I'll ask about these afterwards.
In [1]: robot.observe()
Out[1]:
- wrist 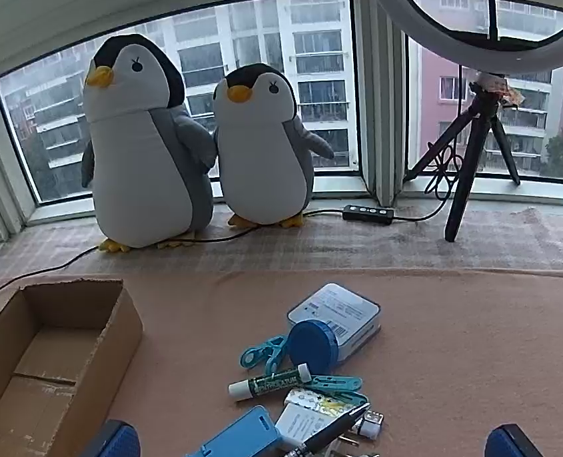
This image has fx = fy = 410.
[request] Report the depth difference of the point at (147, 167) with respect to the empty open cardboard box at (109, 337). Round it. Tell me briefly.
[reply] by 7 inches
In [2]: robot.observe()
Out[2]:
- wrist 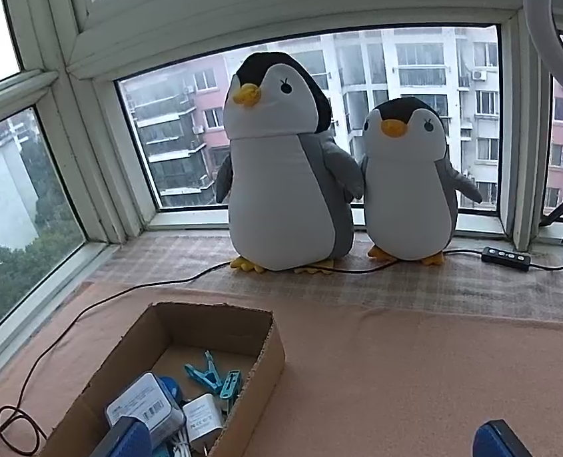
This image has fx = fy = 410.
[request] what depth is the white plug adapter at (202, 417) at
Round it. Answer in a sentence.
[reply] The white plug adapter at (202, 417) sits about 14 inches away.
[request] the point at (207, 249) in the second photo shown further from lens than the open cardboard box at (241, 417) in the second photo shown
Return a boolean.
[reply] True
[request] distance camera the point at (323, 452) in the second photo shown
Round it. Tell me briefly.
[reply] Depth: 13 inches.
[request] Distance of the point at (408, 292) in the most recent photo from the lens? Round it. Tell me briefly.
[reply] Looks like 19 inches.
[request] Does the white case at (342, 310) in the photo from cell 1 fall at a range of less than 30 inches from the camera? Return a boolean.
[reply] True
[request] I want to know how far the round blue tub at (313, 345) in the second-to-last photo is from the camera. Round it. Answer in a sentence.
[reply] Its depth is about 13 inches.
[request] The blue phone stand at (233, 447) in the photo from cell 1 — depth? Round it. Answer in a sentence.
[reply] The camera is 11 inches from the blue phone stand at (233, 447) in the photo from cell 1.
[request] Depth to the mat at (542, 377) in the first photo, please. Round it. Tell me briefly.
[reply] Roughly 12 inches from the viewpoint.
